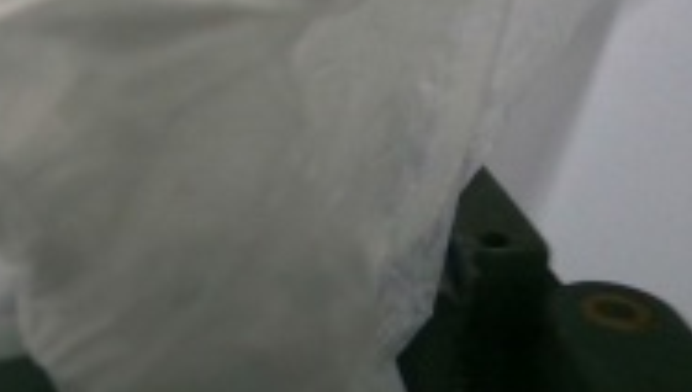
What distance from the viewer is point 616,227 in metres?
0.14

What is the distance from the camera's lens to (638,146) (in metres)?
0.15

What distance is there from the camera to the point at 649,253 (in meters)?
0.14

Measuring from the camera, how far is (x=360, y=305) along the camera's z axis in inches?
2.96

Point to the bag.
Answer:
[205,134]

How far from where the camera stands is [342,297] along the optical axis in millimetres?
74

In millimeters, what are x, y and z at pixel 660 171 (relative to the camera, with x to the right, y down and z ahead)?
(53, -5, 150)

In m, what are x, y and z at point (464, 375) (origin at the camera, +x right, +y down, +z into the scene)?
(0.011, 0.017, 0.081)

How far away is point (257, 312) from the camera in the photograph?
0.07m

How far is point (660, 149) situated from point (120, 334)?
0.11 metres

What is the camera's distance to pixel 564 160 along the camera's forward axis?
0.15 meters

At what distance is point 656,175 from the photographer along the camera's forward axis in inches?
5.88
